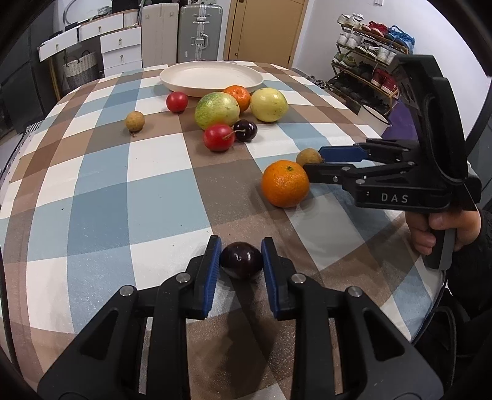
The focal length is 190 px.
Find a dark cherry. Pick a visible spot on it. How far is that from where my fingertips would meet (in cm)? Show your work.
Where the fingertips would meet: pixel (240, 241), depth ≈ 13.1 cm
Dark cherry: pixel (241, 260), depth ≈ 10.4 cm
Forward = object depth - fingertip depth = 10.4 - 13.1 = -2.7 cm
Right of the fingertips ≈ 0.1 cm
Down from the fingertips ≈ 0.4 cm
Straight-line distance = √(forward² + right² + down²) = √((-2.7)² + 0.1² + 0.4²) = 2.7 cm
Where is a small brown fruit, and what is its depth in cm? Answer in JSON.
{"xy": [134, 121], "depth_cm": 18.8}
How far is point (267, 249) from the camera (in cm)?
10.6
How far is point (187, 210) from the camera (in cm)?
14.8
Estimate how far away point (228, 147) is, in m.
0.192
